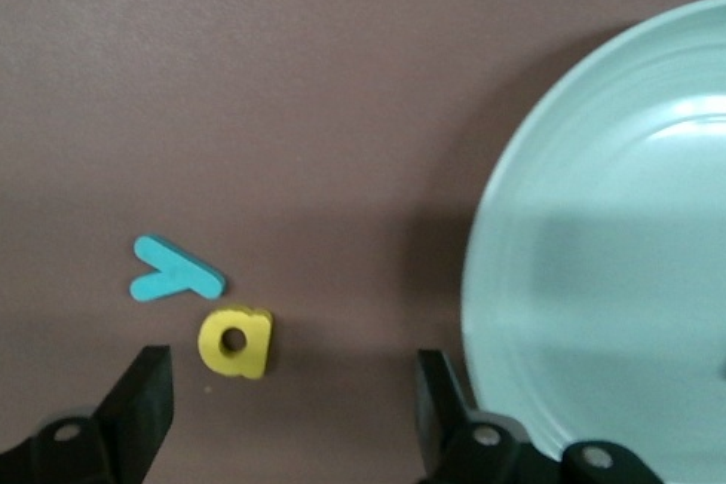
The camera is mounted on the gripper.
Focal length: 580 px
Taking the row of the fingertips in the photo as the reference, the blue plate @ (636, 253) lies above it.
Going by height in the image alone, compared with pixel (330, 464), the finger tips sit higher.
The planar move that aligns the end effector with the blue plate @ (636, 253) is 0.119 m to the right and 0.024 m up.
